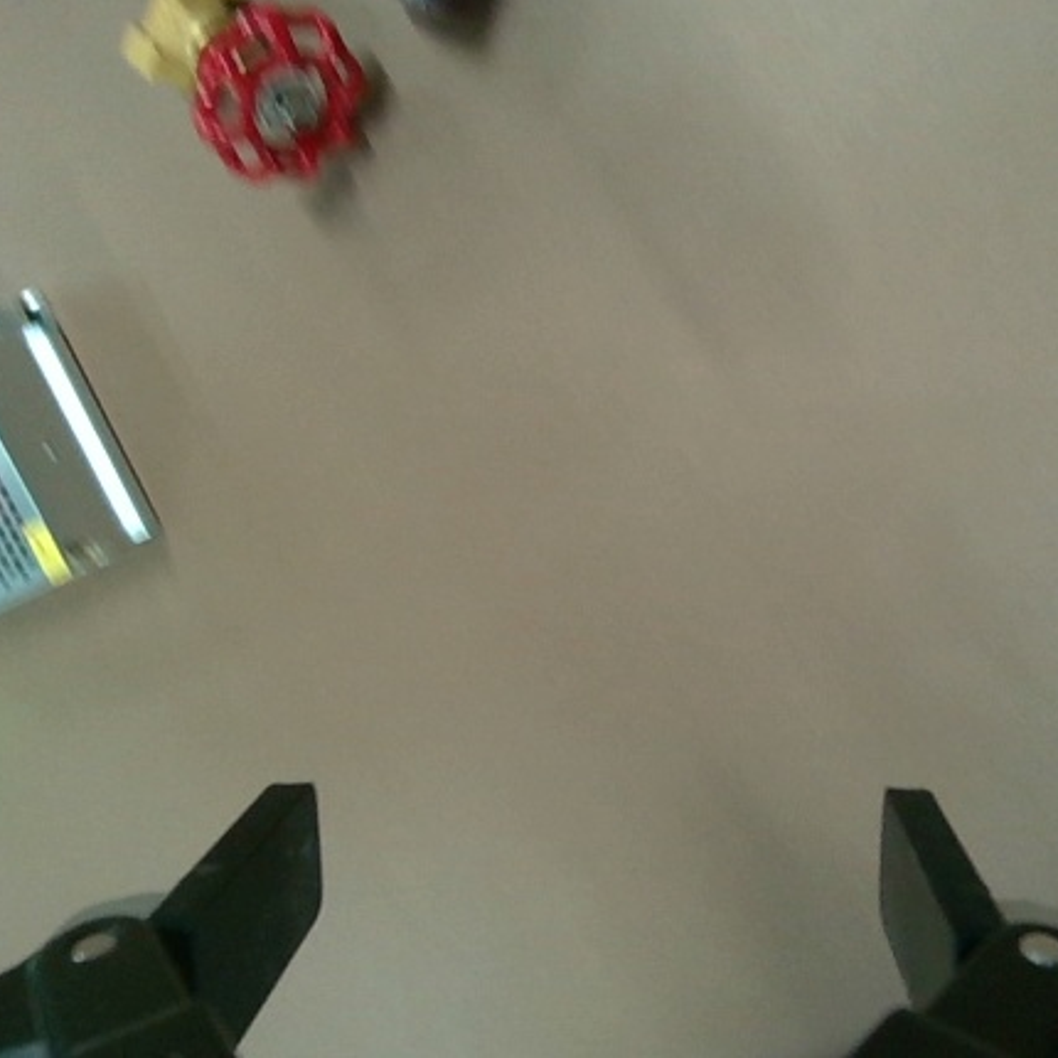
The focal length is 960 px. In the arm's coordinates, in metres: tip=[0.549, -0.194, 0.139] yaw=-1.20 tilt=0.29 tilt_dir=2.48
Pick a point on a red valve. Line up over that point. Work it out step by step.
Red valve: pixel (276, 89)
Spot straight below the gripper: (741, 568)
Gap right in the picture ≈ -0.126 m
Gap up in the picture ≈ 0.145 m
Picture right, in the arm's axes = (cos(yaw), sin(yaw)) = (cos(-1.20), sin(-1.20)) = (0.362, -0.932)
Picture up, in the arm's axes = (-sin(yaw), cos(yaw)) = (0.932, 0.362)
Move = gap right × picture right + gap up × picture up = -0.126 × (0.362, -0.932) + 0.145 × (0.932, 0.362) = (0.090, 0.170) m
Goal = tip + move = (0.549, -0.194) + (0.090, 0.170) = (0.639, -0.024) m
Distance to move = √(0.090² + 0.170²) = 0.192 m
Lined up to begin with (within 0.02 m)? 0.192 ≥ 0.02, so no
